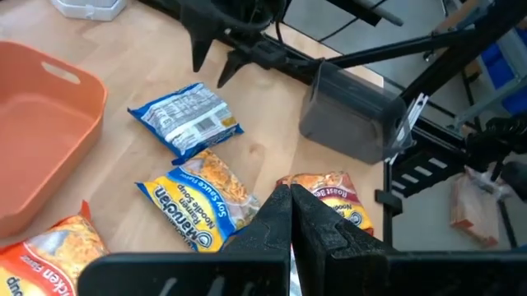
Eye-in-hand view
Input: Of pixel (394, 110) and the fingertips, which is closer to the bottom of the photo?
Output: the fingertips
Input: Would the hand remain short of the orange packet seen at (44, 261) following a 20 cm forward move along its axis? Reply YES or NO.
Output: NO
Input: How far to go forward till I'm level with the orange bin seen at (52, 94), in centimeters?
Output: 26.0 cm
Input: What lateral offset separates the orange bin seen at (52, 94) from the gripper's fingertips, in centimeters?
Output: left 29.7 cm
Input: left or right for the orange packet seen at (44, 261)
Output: left
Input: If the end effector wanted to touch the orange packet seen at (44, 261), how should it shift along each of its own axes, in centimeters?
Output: left 21.8 cm, down 12.8 cm, forward 10.0 cm
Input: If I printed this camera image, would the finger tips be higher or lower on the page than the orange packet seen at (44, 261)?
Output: higher
